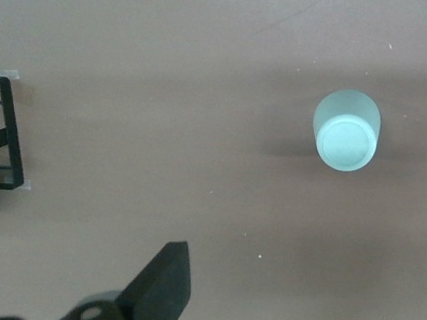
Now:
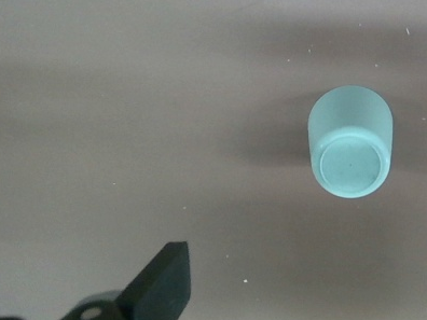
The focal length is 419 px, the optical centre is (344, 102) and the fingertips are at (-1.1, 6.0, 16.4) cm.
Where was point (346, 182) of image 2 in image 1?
[343, 158]
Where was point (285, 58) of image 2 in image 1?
[295, 68]
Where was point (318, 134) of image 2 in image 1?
[321, 121]
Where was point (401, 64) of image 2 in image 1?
[386, 72]
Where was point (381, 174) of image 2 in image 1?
[369, 151]
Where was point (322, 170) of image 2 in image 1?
[325, 148]
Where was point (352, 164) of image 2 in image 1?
[347, 143]
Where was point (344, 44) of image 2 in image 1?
[341, 57]
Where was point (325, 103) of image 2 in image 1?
[326, 101]
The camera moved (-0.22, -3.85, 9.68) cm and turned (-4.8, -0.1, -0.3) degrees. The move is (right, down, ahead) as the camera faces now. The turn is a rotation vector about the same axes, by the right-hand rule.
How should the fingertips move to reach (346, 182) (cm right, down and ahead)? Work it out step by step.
In image 1: (343, 158)
Lens distortion: small
With the camera's turn undone = (343, 158) rotated by (4.8, 0.1, 0.3) degrees = (344, 123)
Shift in y = 123 - 182 = -59 px
Pixels from centre = 123 - 102 = 21 px
Depth = (focal length * move down - pixels from centre * move ahead) / shift = (419 * (-3.85) - 21 * 9.68) / (-59) = (-1613.15 - 203.28) / (-59) = -1816.43 / (-59) = 30.8 cm
Right of the camera = (x - centre x) * depth / focal length = (346 - 344) * 30.8 / 419 = 0.1 cm
Down from the camera = (y - centre y) * depth / focal length = (182 - 102) * 30.8 / 419 = 5.9 cm
Offset = (right, down, depth) - fingertips = (0.1, 5.9, 30.8) - (-1.1, 6.0, 16.4) = (1.2, -0.1, 14.4) cm
Would the fingertips close on that exact spot? no
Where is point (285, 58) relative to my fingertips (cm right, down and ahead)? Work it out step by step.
In image 1: (295, 68)
Lens distortion: small
With the camera's turn undone = (295, 68) rotated by (4.8, 0.1, 0.3) degrees = (296, 32)
Shift in y = 32 - 58 = -26 px
Pixels from centre = 32 - 102 = -70 px
Depth = (focal length * move down - pixels from centre * move ahead) / shift = (419 * (-3.85) - (-70) * 9.68) / (-26) = (-1613.15 - (-677.6)) / (-26) = -935.55 / (-26) = 36.0 cm
Right of the camera = (x - centre x) * depth / focal length = (285 - 344) * 36.0 / 419 = -5.1 cm
Down from the camera = (y - centre y) * depth / focal length = (58 - 102) * 36.0 / 419 = -3.8 cm
Offset = (right, down, depth) - fingertips = (-5.1, -3.8, 36.0) - (-1.1, 6.0, 16.4) = (-4.0, -9.8, 19.6) cm
Would the fingertips close on that exact spot? no
